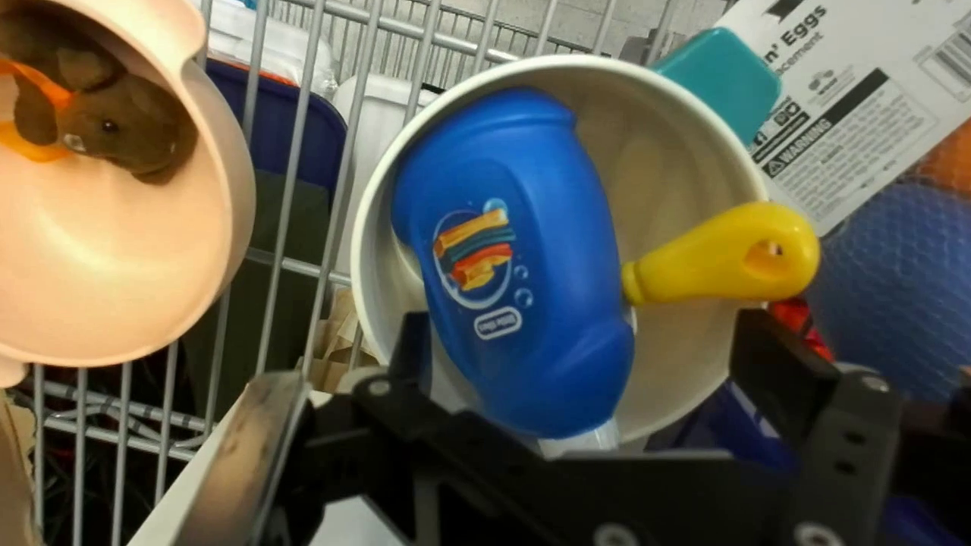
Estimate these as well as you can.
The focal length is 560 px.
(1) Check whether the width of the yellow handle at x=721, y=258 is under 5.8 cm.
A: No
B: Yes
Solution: B
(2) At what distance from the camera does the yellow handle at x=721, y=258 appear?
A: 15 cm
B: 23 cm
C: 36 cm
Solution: A
